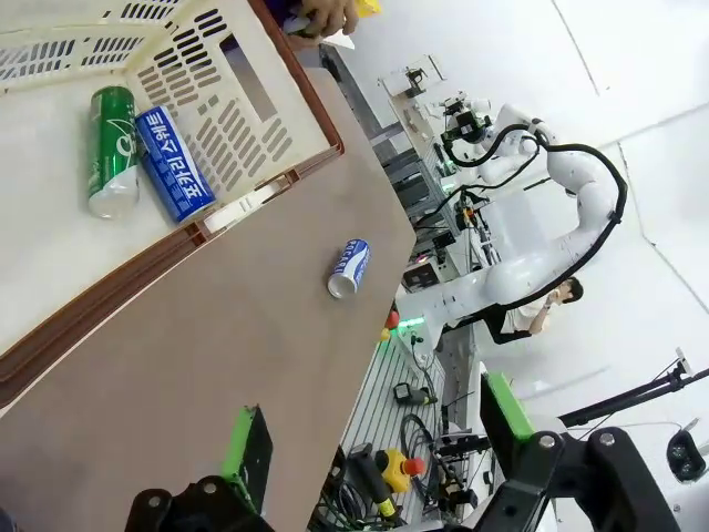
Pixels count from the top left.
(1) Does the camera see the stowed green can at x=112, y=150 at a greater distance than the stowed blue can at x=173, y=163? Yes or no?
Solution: No.
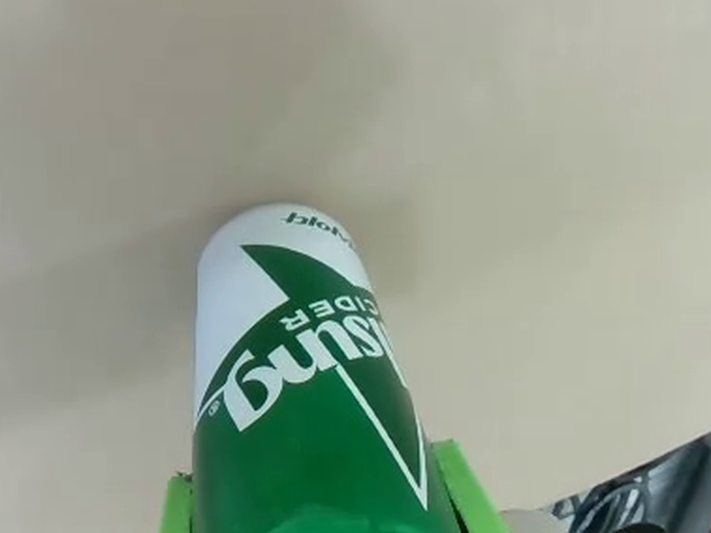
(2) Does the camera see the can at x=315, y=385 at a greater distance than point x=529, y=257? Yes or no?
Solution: No.
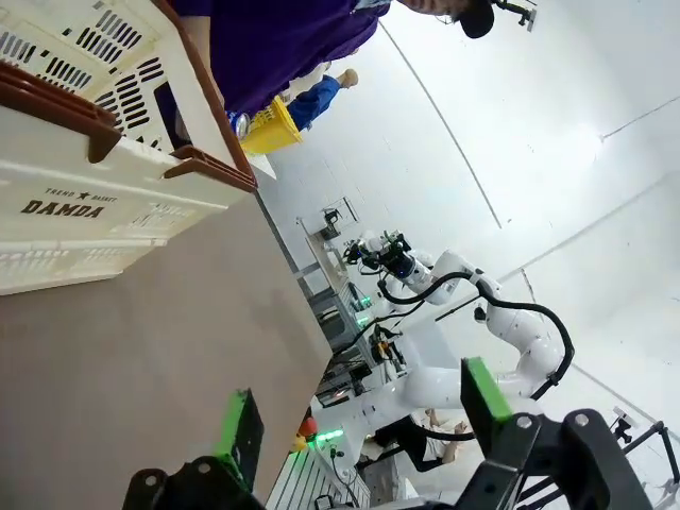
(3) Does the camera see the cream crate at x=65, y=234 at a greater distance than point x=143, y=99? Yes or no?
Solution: No.
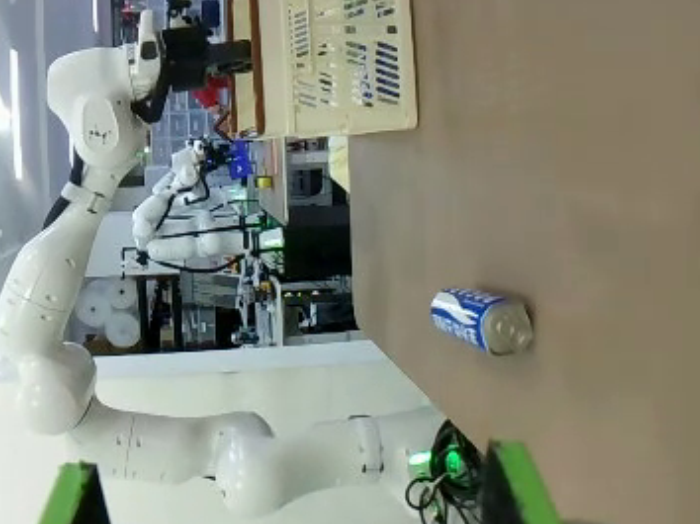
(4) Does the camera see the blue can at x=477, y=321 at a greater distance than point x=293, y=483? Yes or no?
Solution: No.
